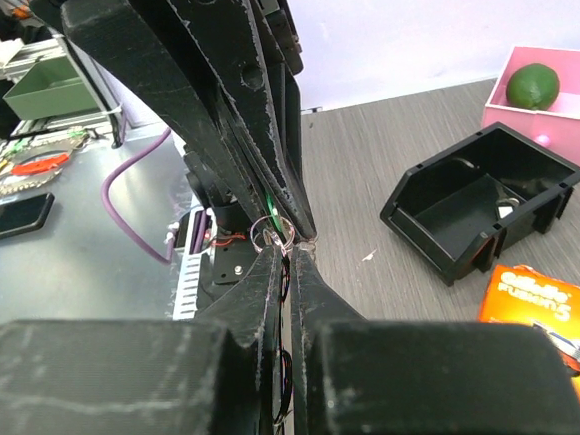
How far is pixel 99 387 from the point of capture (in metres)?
0.031

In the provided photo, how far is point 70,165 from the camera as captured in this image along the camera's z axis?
0.721m

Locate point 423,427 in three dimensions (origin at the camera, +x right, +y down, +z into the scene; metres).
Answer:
(0.010, 0.016, 0.030)

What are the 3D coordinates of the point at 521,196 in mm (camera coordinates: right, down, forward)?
(286, -26, 478)

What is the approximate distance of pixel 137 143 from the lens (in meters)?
0.727

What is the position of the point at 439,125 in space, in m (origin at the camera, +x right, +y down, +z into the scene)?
(0.231, -0.142, 0.599)

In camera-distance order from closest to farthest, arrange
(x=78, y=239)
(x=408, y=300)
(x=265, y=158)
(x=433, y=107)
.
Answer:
1. (x=265, y=158)
2. (x=408, y=300)
3. (x=78, y=239)
4. (x=433, y=107)

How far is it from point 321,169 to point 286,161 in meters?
0.428

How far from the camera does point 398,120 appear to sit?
0.626 m

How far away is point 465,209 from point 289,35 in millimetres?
395

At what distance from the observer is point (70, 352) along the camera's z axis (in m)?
0.033

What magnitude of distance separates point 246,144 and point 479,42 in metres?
0.689

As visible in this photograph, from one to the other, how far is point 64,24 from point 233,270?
396 millimetres

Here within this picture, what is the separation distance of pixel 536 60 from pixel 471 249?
1.223 ft

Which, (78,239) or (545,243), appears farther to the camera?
(78,239)

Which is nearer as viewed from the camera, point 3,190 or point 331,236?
point 331,236

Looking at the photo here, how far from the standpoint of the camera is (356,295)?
440 millimetres

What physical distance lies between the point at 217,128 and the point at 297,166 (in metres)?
0.050

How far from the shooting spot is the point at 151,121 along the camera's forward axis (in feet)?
2.492

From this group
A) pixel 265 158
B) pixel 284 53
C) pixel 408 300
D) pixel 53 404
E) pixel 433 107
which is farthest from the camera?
pixel 433 107

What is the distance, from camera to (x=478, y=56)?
2.274ft

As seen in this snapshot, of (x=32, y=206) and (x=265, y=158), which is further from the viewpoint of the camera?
(x=32, y=206)

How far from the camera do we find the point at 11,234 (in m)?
0.614
